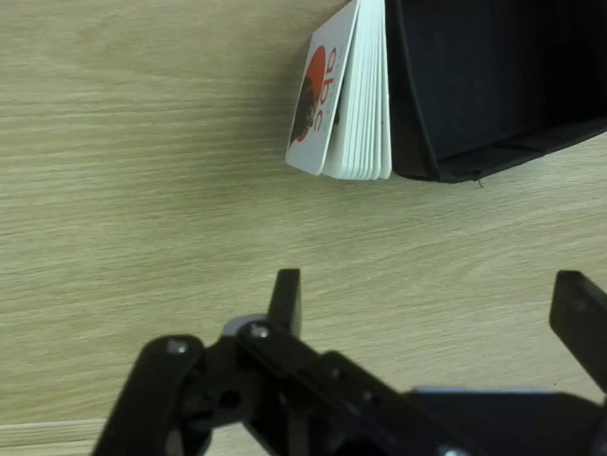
How far away does pixel 93,385 sit from the point where this was shot? Measure in cm. Reply in plain English. Answer: Pixel 93,385 sits about 32.8 centimetres away.
Please determine how far apart pixel 563,185 and pixel 474,106 are. Measure in cm. Reply in plain English. Answer: About 11.2 centimetres apart.
What depth would a depth sensor at the camera report for pixel 563,185? Measure in cm. Reply in plain English. Answer: Around 37.5 centimetres.
